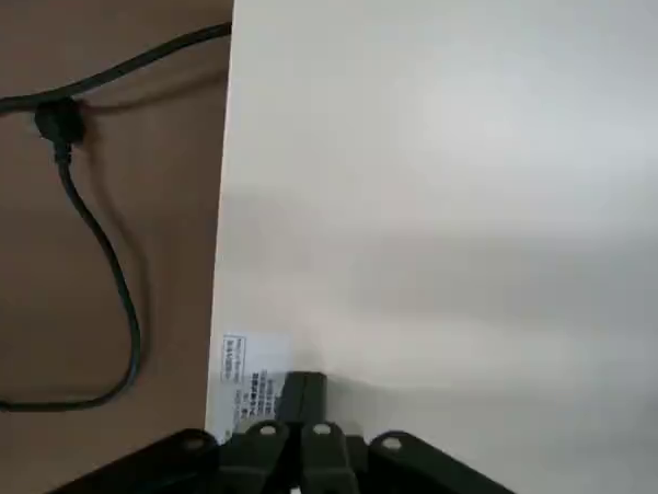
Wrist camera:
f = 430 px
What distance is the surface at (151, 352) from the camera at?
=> about 375 mm
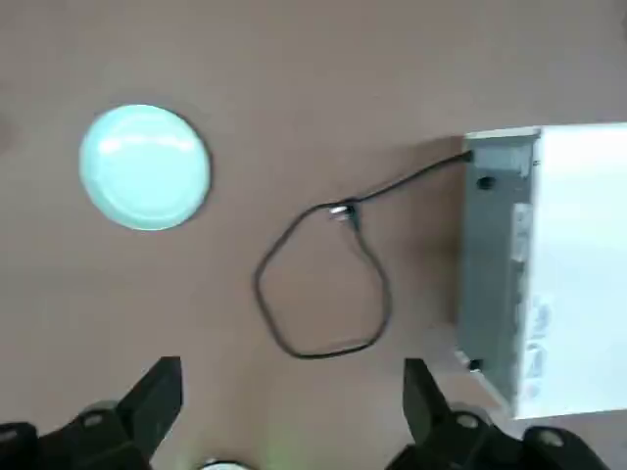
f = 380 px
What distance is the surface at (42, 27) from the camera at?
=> about 529 mm
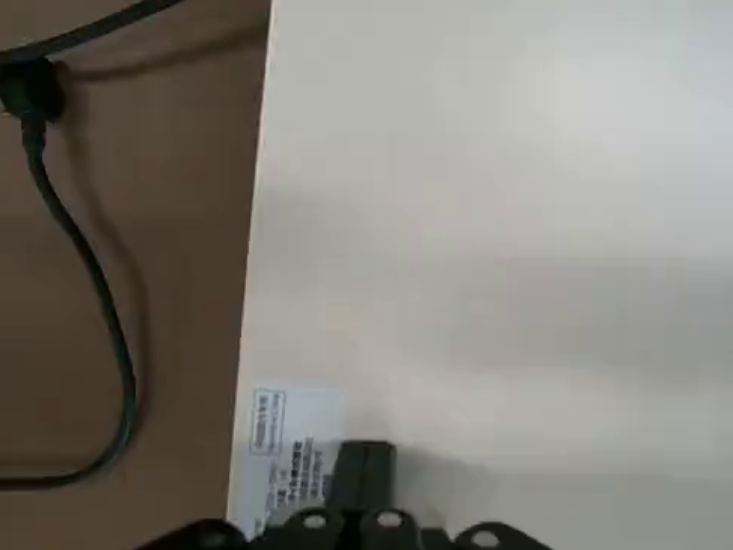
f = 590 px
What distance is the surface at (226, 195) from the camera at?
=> about 356 mm
